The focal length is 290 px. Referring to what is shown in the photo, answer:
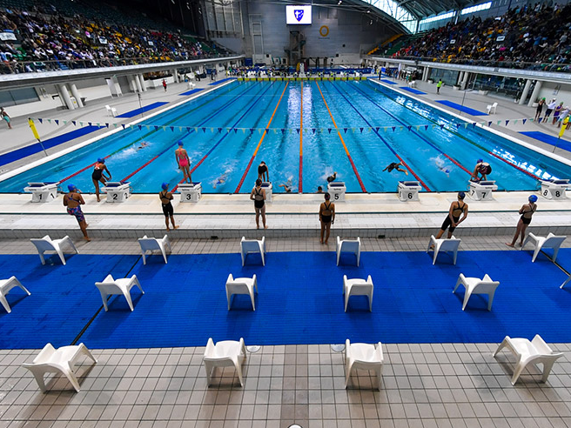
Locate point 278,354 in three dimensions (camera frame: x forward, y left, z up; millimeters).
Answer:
(3854, 61, -1856)

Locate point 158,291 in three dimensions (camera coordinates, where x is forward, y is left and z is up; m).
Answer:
(5.01, 2.08, -1.30)

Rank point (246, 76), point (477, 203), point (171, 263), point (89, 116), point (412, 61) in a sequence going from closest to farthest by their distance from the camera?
point (171, 263), point (477, 203), point (89, 116), point (412, 61), point (246, 76)

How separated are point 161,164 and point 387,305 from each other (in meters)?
10.3

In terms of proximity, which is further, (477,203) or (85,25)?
(85,25)

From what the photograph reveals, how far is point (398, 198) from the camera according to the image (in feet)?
24.2

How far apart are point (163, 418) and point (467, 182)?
10.3 metres

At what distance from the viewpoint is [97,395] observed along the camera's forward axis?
3.52m

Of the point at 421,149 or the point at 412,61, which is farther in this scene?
the point at 412,61

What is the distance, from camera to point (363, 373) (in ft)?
11.5

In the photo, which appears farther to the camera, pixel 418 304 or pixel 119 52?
pixel 119 52

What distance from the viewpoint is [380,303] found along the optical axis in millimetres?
4539

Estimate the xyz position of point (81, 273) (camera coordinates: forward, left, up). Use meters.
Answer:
(5.51, 3.65, -1.07)

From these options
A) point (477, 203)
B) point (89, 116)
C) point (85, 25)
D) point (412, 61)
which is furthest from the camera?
point (412, 61)

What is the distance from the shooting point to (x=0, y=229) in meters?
6.68

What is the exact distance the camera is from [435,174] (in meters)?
10.1

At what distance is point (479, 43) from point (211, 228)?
3170 centimetres

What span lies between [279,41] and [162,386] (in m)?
57.0

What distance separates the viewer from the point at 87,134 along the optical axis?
14180 millimetres

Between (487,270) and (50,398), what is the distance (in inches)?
262

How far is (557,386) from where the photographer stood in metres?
3.21

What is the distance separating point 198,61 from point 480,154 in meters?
32.2

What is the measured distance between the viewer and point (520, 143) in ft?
37.4
